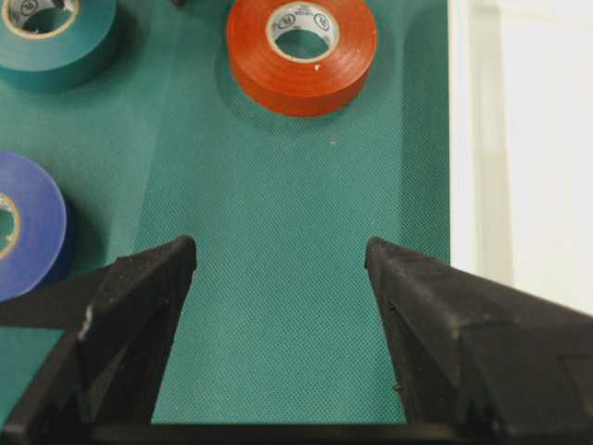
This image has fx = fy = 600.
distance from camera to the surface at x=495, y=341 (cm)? approximately 8.5 centimetres
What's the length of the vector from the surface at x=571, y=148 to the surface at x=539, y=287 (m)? approximately 0.077 metres
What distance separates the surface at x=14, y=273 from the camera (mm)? approximately 245 millimetres
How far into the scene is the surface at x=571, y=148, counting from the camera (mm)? approximately 300 millimetres
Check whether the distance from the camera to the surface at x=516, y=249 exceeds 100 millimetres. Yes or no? yes
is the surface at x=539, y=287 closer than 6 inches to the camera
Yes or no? no
